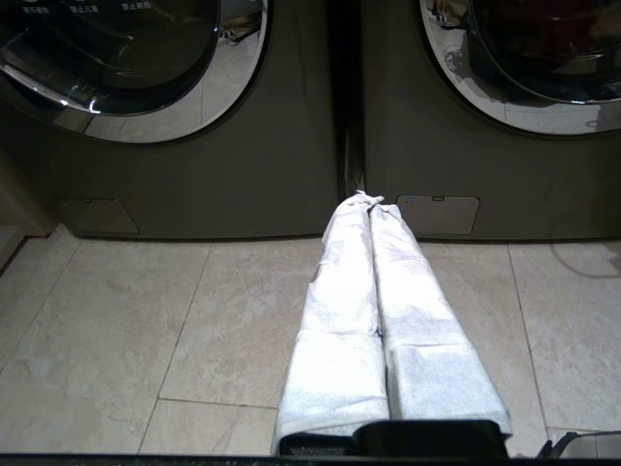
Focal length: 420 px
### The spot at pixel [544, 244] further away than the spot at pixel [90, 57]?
Yes.

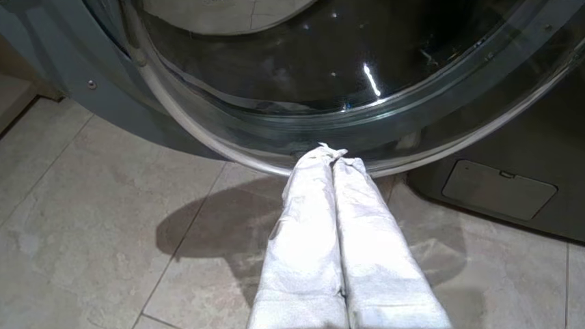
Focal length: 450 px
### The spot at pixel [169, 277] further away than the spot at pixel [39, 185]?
No.

